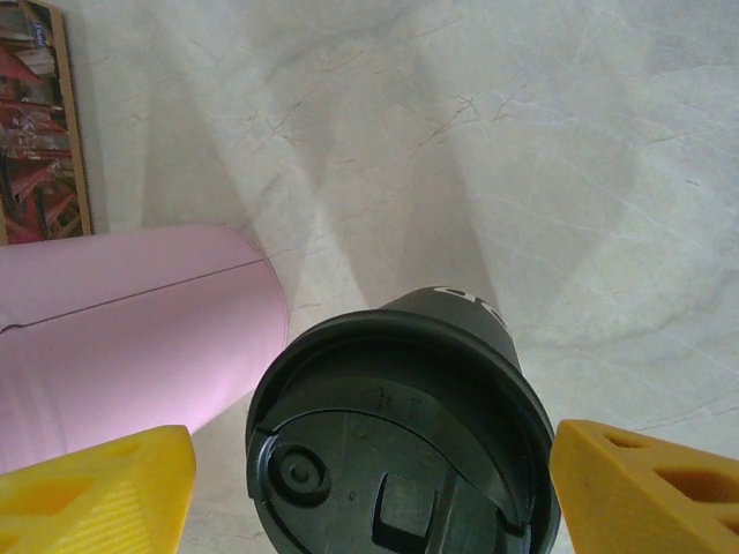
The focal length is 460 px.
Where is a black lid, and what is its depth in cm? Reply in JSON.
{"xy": [398, 444], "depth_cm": 10.6}
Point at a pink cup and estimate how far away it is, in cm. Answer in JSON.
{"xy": [126, 323], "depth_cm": 15.3}
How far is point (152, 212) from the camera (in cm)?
26.6
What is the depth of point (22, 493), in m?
0.068
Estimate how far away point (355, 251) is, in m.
0.231
